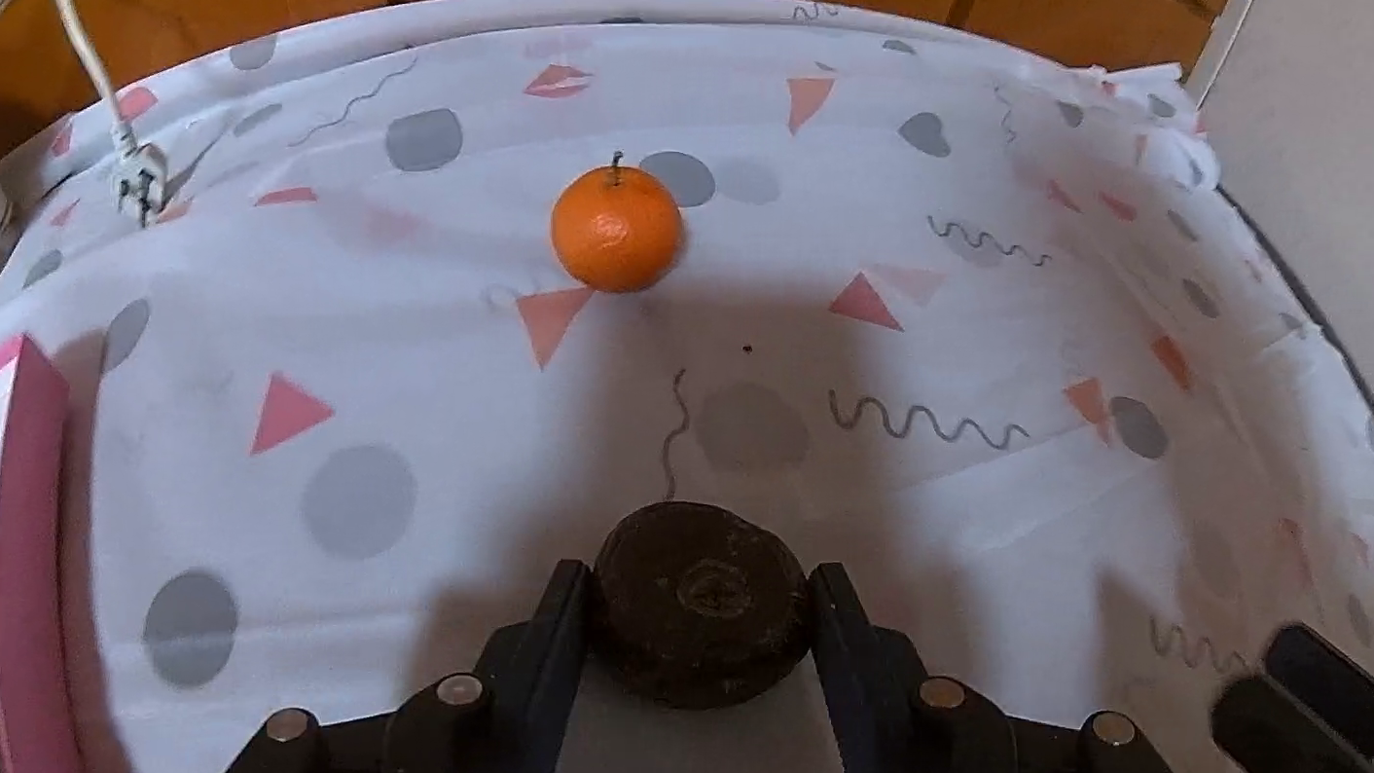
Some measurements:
Looking from the bottom of the picture upward, is the orange mandarin at 616,232 seen earlier than the dark brown wrinkled fruit at 701,631?
Answer:
no
Suppose a depth sensor read the orange mandarin at 616,232 as exactly as far away as the dark brown wrinkled fruit at 701,631, and the reading for the dark brown wrinkled fruit at 701,631 was accurate. Was the reading for the orange mandarin at 616,232 too low or too high?
Answer:
too low
Looking from the bottom of the picture upward, is the orange mandarin at 616,232 seen earlier than the dark brown wrinkled fruit at 701,631?
Answer:
no
